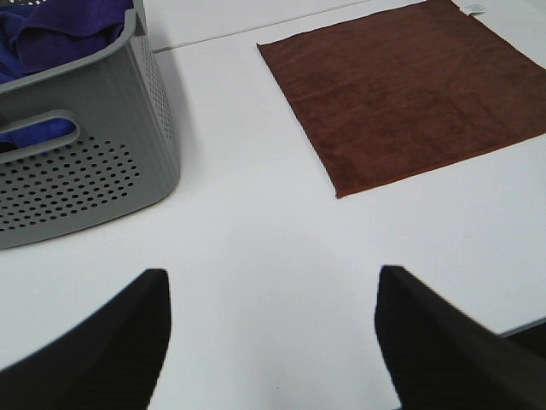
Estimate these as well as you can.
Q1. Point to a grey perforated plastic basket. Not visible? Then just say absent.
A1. (x=86, y=163)

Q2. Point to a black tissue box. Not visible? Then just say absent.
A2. absent

